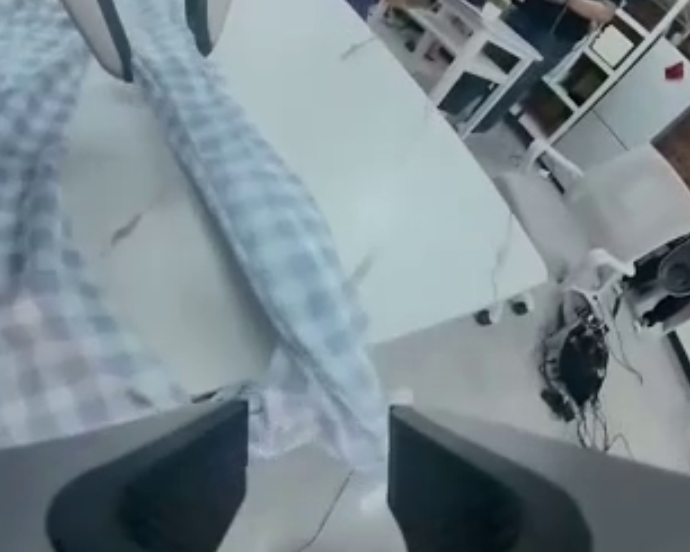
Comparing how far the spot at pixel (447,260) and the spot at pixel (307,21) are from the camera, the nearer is the spot at pixel (447,260).
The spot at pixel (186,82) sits 0.21 metres from the camera.
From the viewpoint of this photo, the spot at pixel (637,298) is 2.47 metres away.
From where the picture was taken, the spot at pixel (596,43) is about 2.07 metres away.
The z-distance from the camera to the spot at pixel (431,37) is 2.00 metres.
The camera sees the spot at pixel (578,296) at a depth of 1.84 metres.
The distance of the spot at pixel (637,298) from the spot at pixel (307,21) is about 3.35 metres.
